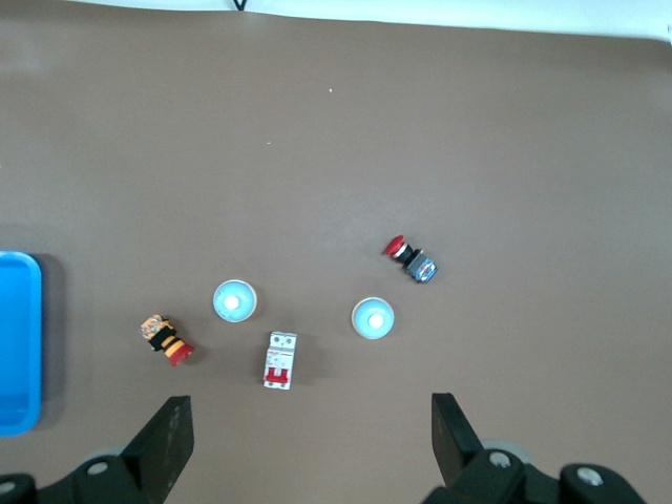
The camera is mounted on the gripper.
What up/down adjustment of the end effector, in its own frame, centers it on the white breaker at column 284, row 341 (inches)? 4.5 inches down.
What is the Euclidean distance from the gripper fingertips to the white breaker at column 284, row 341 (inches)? 16.9 inches.
